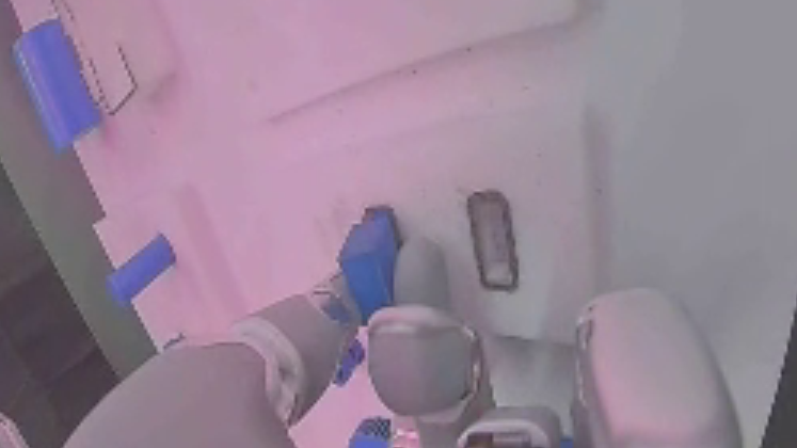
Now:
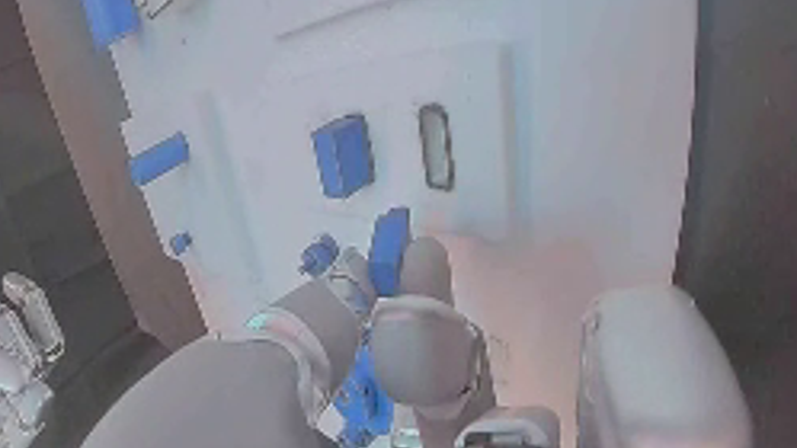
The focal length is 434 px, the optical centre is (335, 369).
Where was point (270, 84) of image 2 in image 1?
[264, 175]
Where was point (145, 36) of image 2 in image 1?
[109, 131]
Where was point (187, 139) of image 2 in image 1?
[170, 242]
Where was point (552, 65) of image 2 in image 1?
[643, 131]
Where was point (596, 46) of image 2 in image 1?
[701, 104]
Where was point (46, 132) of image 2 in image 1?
[22, 231]
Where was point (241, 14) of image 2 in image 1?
[220, 96]
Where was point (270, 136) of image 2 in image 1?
[270, 233]
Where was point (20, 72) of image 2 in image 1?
out of view
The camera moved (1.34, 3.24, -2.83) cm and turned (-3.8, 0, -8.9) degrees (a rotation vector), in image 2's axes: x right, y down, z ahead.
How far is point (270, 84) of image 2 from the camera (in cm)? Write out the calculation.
Match in image 1: (264, 175)
Lens distortion: too large to triangulate
Depth by eye ≈ 18.9 cm
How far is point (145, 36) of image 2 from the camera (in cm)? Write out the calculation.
Match in image 1: (109, 131)
Lens distortion: too large to triangulate
Depth by eye ≈ 25.4 cm
